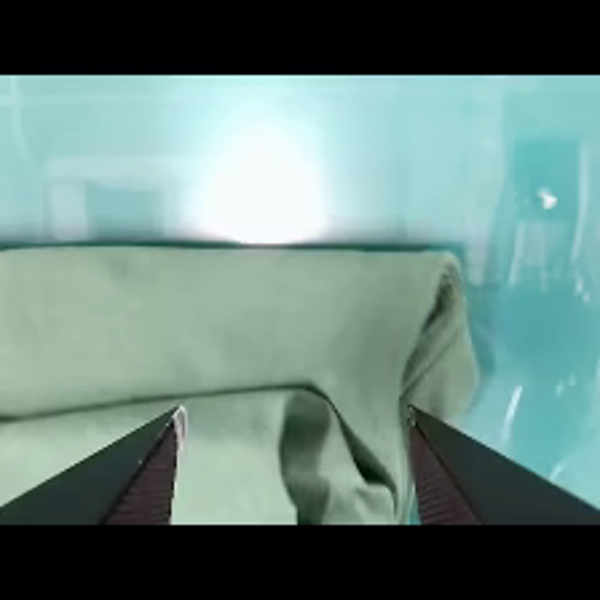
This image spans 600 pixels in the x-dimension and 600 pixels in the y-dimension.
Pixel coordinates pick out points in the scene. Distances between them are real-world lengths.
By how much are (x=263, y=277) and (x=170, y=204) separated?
0.173 feet

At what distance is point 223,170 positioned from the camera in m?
0.247

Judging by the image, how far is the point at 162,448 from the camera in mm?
146

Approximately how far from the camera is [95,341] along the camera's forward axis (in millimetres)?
262

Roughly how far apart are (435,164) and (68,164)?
6.08 inches

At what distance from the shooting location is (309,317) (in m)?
0.240

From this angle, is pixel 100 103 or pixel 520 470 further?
pixel 100 103

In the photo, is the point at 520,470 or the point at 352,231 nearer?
the point at 520,470

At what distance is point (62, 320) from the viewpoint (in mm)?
263

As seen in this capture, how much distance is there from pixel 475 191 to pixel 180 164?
0.380ft

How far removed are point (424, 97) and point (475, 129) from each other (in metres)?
0.021

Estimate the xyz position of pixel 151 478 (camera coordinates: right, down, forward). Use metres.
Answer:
(-0.025, 0.033, 0.140)

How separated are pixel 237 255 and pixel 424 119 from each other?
8.5 centimetres

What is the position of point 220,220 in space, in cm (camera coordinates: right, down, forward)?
(-1.6, -4.6, 25.2)

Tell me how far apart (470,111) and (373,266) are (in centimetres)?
6.3

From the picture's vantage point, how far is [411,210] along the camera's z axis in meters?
0.228

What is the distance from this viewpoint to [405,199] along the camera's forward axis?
22.8 centimetres

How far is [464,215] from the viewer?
0.222m

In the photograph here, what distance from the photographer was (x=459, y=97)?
0.703 feet

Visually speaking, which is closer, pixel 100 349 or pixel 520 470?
pixel 520 470

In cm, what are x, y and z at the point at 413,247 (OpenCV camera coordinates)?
(5.8, -3.2, 23.2)
